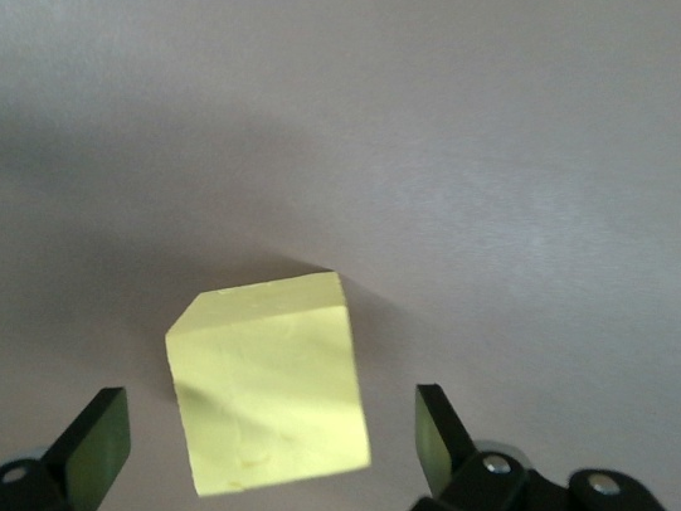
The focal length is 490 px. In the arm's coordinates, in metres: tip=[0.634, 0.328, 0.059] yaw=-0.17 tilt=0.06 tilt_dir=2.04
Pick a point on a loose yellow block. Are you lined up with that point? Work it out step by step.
Loose yellow block: at (271, 378)
Where the gripper would land: (273, 391)
Error right in the picture ≈ 0.000 m
Error up in the picture ≈ 0.005 m
Picture right, in the arm's axes = (cos(yaw), sin(yaw)) = (cos(-0.17), sin(-0.17)) = (0.986, -0.169)
Picture up, in the arm's axes = (-sin(yaw), cos(yaw)) = (0.169, 0.986)
Move = error right * picture right + error up * picture up = 0.000 * (0.986, -0.169) + 0.005 * (0.169, 0.986) = (0.001, 0.005) m
Goal = tip + move = (0.634, 0.328) + (0.001, 0.005) = (0.635, 0.333) m
Distance to move = sqrt(0.001^2 + 0.005^2) = 0.005 m
Lined up (within 0.02 m)? 0.005 < 0.02, so yes
